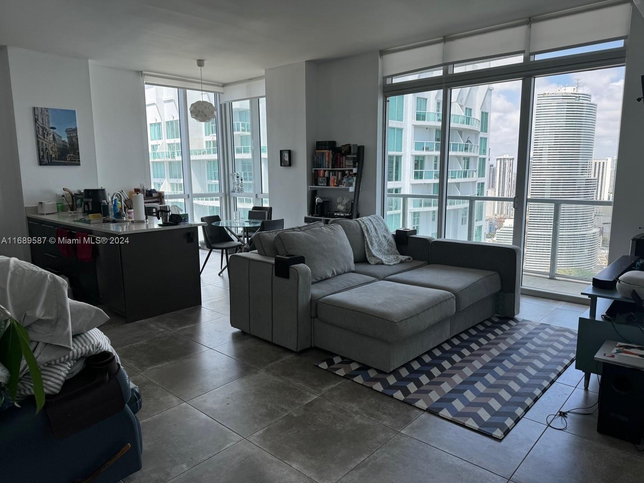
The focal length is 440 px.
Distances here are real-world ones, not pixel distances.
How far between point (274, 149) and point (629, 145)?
4549 millimetres

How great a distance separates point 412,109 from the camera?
5.70m

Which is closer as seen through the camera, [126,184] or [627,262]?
[627,262]

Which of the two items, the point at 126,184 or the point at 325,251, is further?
the point at 126,184

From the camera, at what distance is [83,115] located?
5.98m

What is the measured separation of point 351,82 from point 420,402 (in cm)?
466

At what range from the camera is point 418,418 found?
2516 millimetres

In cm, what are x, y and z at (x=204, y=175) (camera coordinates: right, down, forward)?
(-216, -121, 809)

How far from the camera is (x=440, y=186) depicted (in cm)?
550

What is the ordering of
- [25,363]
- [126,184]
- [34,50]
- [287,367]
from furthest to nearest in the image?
1. [126,184]
2. [34,50]
3. [287,367]
4. [25,363]

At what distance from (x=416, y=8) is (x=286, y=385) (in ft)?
12.0

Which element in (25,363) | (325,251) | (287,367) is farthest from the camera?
(325,251)

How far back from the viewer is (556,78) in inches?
180

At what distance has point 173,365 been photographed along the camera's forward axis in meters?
3.25

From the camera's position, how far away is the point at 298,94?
638 centimetres

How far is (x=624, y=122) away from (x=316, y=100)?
385 cm

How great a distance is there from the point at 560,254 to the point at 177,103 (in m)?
6.28

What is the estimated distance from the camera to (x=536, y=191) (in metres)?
4.86

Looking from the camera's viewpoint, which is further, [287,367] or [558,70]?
[558,70]

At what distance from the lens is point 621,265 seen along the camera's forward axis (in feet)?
10.6

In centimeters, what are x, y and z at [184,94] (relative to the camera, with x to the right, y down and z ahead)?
(-236, -253, 756)

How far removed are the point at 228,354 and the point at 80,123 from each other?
437cm

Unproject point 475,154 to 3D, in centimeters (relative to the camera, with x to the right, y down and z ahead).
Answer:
(182, -103, 523)
